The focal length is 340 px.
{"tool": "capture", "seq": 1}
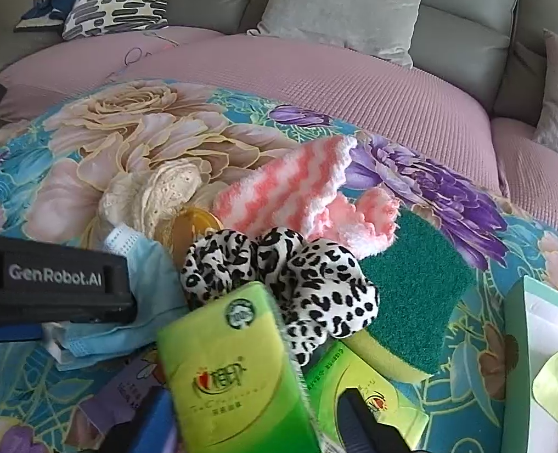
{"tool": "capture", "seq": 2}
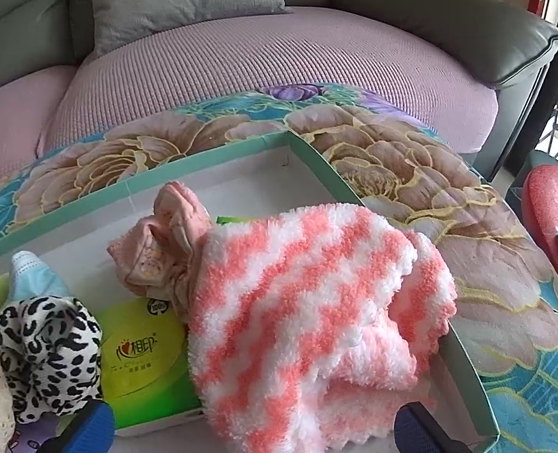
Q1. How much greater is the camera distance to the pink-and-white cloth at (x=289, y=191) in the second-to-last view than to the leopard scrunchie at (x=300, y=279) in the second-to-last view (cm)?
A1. 5.5 cm.

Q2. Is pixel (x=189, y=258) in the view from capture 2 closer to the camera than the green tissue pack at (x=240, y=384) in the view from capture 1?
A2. Nope.

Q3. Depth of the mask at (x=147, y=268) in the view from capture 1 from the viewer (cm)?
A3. 15.2 cm.

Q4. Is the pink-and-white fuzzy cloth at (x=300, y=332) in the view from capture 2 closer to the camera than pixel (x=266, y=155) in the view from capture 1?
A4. Yep.

